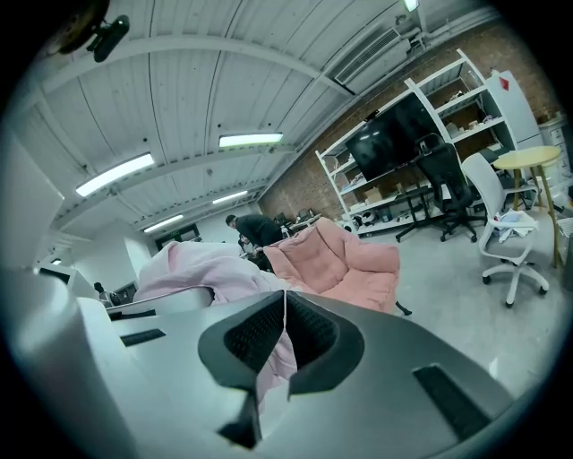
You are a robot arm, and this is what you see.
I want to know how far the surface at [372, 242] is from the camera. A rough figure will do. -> about 220 cm
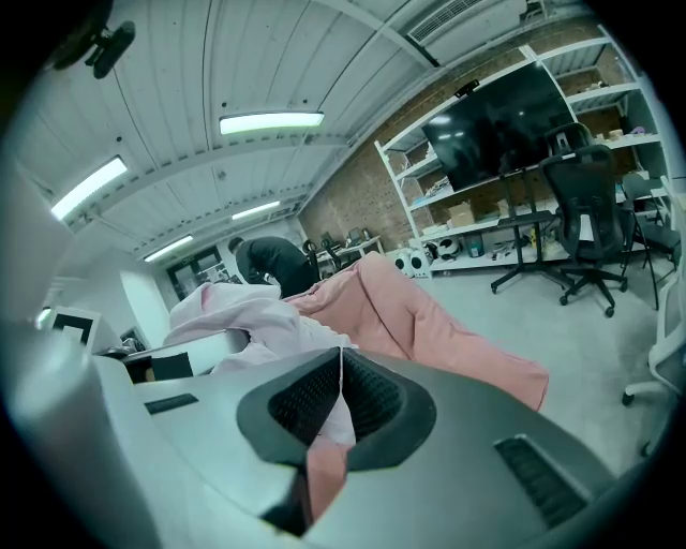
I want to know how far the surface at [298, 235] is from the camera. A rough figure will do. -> about 511 cm
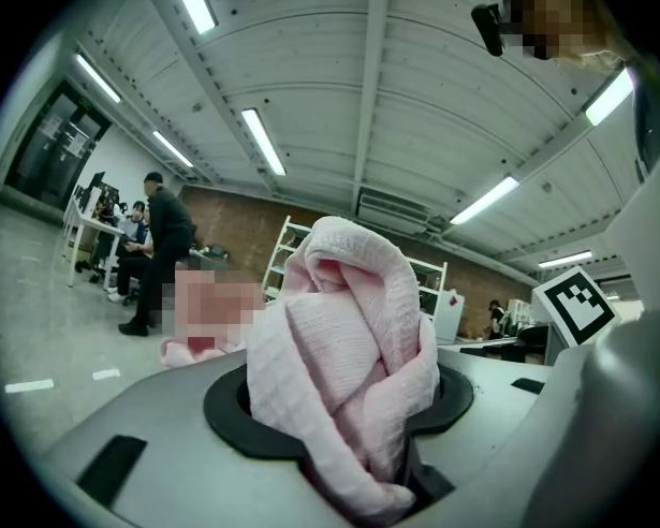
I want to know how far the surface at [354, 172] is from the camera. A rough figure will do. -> about 245 cm
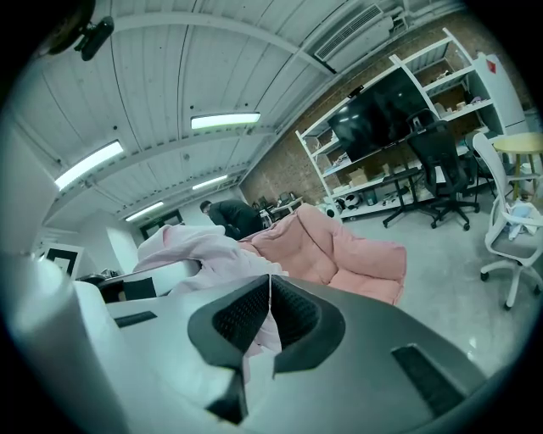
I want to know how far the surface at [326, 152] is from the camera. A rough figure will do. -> about 234 cm
